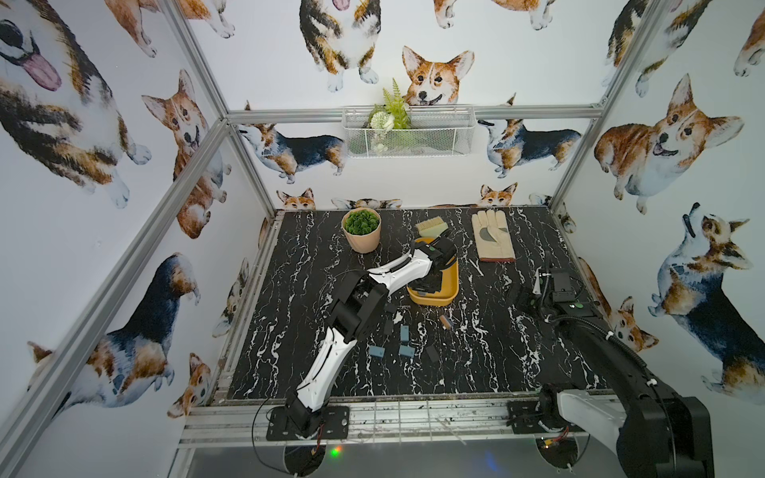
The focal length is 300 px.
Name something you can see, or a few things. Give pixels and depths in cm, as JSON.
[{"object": "brown eraser", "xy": [444, 320], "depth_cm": 92.3}, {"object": "black eraser", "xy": [431, 352], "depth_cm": 86.4}, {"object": "artificial fern with white flower", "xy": [395, 114], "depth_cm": 83.3}, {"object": "beige work glove", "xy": [491, 227], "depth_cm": 116.0}]
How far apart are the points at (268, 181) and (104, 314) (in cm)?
72.9
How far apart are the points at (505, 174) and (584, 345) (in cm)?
75.1
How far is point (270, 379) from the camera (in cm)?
82.5
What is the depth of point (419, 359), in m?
0.857
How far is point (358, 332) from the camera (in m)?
0.579
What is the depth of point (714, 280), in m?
0.648
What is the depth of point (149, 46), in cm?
67.2
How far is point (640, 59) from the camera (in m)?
0.815
